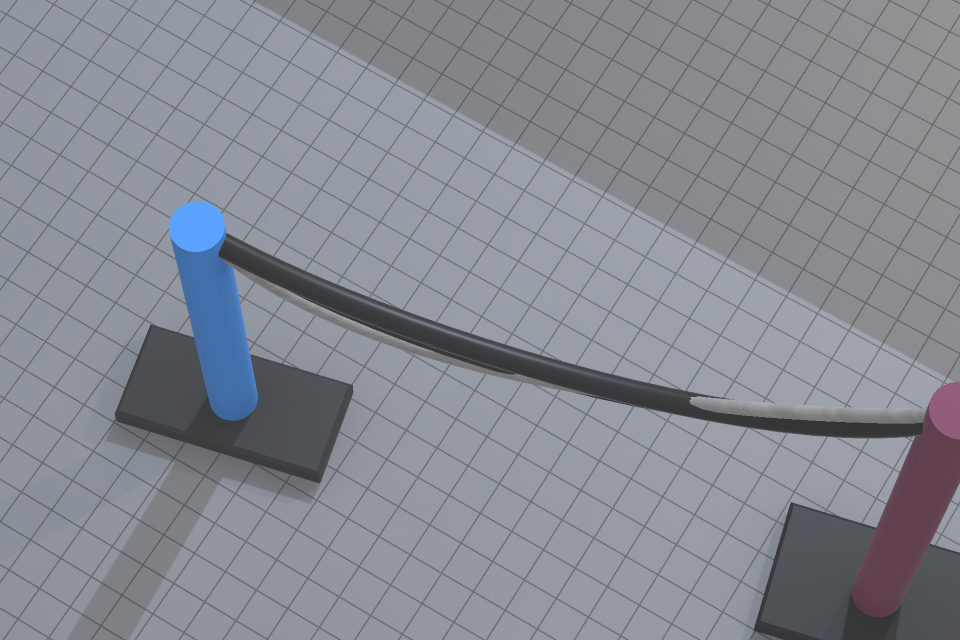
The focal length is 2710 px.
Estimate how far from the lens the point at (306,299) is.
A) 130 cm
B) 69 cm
A
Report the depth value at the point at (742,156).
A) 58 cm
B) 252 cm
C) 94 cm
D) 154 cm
D
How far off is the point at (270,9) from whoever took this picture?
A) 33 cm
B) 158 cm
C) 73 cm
B
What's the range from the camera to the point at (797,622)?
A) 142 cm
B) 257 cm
A
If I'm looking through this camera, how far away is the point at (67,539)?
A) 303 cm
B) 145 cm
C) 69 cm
B
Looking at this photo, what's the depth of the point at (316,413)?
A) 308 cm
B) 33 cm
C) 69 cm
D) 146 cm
D
